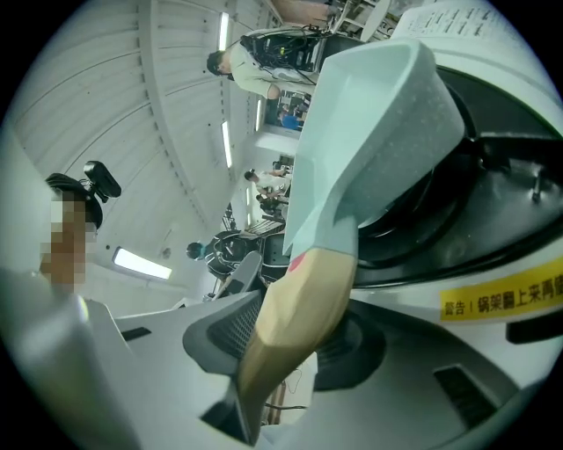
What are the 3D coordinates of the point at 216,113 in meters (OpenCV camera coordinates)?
(-1.818, -3.059, 2.738)

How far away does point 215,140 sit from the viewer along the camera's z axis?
319.4cm

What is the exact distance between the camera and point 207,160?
3172 millimetres

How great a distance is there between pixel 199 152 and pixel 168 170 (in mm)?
1071

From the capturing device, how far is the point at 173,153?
1794mm

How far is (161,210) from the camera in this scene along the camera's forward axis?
6.694ft

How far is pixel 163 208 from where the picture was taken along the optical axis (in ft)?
6.831

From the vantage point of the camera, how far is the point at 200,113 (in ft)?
7.061

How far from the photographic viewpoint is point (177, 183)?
231.8 centimetres

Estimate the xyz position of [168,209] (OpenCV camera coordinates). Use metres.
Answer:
(-2.399, -0.331, 2.237)

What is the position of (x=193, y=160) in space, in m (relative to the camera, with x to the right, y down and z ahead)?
(-2.138, -1.545, 2.586)

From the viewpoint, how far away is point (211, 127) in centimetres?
279.0

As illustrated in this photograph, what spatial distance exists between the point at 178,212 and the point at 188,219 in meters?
0.502

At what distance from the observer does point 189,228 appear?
317.3 cm
